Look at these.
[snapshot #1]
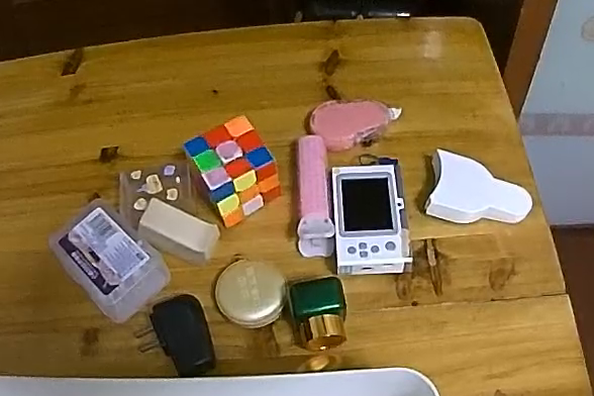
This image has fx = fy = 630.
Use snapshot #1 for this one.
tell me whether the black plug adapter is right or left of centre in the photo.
left
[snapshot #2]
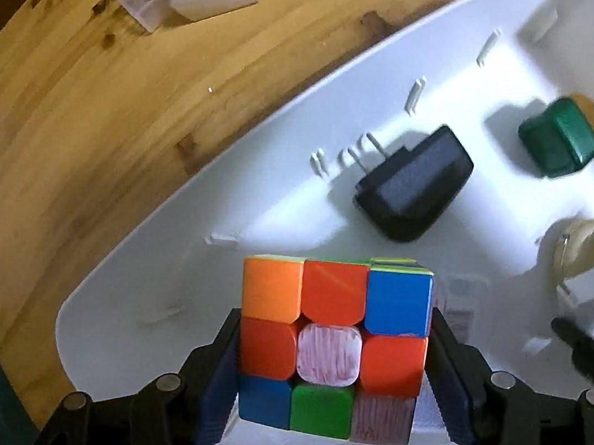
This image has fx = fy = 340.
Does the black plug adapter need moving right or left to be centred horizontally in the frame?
left
